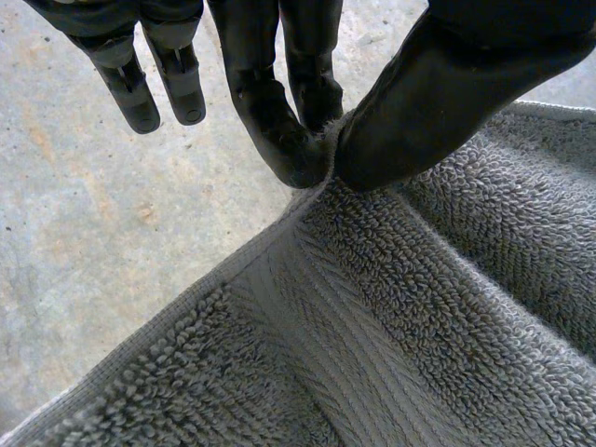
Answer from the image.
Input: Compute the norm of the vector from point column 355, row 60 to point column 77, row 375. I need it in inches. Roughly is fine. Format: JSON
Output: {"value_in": 31}
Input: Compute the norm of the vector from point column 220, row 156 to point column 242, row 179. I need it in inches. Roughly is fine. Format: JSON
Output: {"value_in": 2}
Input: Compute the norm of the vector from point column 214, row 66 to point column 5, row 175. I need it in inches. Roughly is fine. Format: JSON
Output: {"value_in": 15}
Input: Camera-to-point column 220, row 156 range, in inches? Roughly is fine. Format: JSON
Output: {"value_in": 26}
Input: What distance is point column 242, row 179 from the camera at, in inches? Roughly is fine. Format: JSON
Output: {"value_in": 27}
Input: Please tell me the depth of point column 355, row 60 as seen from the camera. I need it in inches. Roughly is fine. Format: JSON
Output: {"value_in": 30}
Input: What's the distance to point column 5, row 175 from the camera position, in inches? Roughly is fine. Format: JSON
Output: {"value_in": 23}
